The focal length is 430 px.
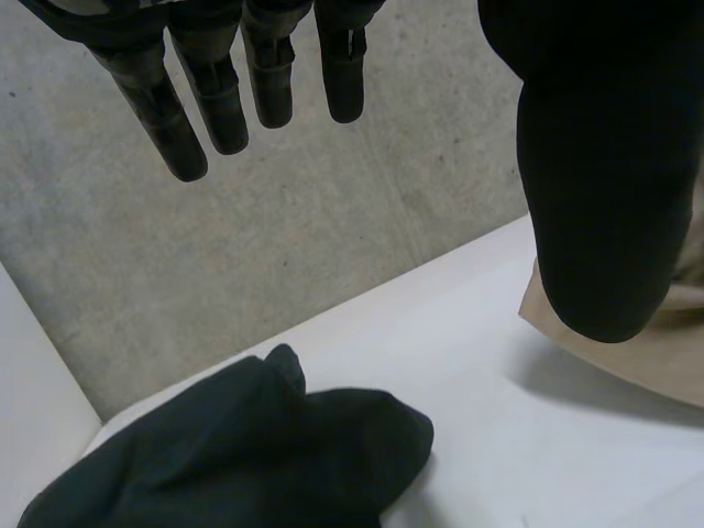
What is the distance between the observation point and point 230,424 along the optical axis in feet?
0.726

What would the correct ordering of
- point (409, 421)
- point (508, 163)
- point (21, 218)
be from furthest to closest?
point (508, 163) → point (21, 218) → point (409, 421)

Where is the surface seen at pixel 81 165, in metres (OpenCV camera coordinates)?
(-0.389, -0.147, 0.614)

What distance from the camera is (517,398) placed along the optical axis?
1.014 ft

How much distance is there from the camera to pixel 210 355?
0.692m

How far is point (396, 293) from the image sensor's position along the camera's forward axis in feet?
2.129

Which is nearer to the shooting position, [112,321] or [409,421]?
[409,421]

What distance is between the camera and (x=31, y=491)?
47.0 cm

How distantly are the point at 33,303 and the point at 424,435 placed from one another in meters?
0.629

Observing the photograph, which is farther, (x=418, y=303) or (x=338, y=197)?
(x=338, y=197)

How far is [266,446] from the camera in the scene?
225mm

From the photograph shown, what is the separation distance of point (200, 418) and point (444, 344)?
26.2cm

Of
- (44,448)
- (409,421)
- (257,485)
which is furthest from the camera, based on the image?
(44,448)

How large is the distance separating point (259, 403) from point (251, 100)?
0.539m

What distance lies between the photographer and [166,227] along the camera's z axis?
2.132 feet

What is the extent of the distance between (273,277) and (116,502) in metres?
0.479

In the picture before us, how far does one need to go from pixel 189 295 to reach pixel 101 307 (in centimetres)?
12.9

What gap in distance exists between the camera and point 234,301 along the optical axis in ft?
2.254

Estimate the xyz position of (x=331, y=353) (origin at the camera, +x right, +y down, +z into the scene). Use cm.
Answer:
(-2.6, 10.5, 52.9)

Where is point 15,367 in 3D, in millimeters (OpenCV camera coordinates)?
(-425, 127, 540)

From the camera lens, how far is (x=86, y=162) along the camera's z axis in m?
0.615

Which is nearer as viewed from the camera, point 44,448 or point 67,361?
point 44,448

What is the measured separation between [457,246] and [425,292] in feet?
0.617
